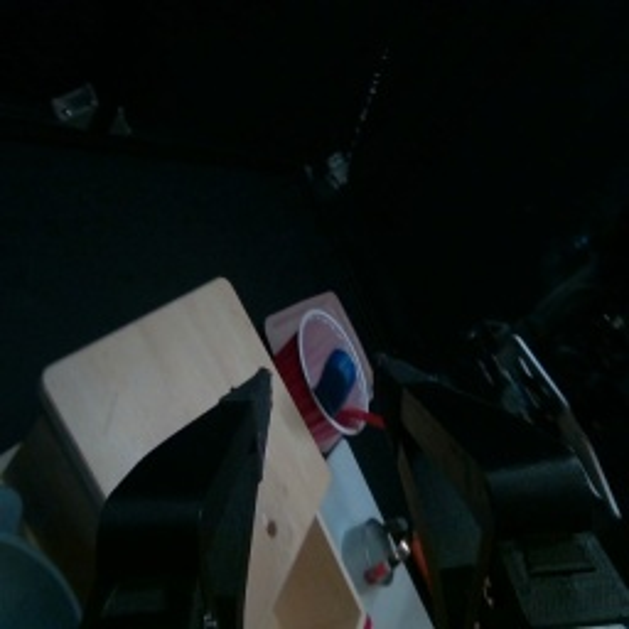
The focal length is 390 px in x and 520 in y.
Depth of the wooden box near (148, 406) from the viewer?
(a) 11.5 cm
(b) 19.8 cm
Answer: b
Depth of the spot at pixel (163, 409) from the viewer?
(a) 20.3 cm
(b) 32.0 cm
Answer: a
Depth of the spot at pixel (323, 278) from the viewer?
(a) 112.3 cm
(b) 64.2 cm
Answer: b
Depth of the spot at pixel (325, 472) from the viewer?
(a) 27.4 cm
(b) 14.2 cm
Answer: a
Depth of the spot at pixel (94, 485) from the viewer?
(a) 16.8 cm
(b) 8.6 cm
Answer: a
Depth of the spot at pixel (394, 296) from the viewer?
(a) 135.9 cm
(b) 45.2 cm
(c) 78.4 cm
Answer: c
